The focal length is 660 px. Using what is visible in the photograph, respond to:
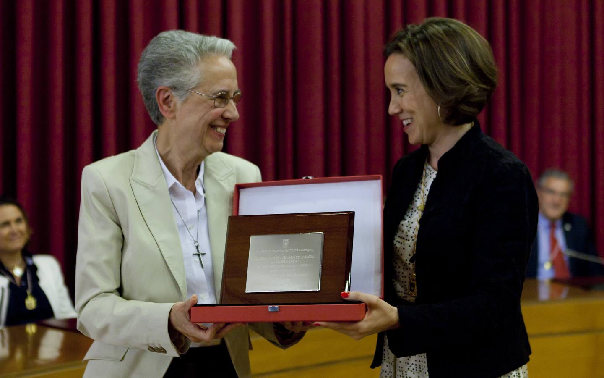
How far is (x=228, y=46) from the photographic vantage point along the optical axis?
5.97ft

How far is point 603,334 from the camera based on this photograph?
319cm

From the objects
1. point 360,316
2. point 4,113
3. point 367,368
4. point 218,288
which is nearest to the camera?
point 360,316

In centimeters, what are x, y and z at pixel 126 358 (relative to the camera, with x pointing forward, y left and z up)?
(166, 44, -42)

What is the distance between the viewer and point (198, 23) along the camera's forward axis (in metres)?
4.33

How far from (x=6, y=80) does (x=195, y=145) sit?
2.58 meters

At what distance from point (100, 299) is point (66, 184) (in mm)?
2632

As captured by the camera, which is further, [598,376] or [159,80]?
[598,376]

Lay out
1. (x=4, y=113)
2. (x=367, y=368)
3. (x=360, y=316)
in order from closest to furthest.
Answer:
(x=360, y=316), (x=367, y=368), (x=4, y=113)

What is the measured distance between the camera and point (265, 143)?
4.50 m

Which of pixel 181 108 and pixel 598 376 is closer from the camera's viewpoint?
pixel 181 108

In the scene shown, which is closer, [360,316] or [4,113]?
[360,316]

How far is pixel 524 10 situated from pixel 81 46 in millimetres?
3456

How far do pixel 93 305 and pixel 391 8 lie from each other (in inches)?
153

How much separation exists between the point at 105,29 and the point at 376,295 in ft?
9.74

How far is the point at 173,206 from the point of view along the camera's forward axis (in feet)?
5.83

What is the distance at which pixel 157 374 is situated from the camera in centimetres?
163

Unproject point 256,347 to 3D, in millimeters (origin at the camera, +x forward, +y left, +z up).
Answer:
(2451, 169, -588)

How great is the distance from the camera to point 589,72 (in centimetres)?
553

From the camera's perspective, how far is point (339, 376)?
2.69 metres

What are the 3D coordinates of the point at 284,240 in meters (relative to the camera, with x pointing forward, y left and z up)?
(1.61, 0.04, -0.13)

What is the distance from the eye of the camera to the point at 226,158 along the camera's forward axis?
77.3 inches

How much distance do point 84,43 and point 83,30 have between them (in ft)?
0.25
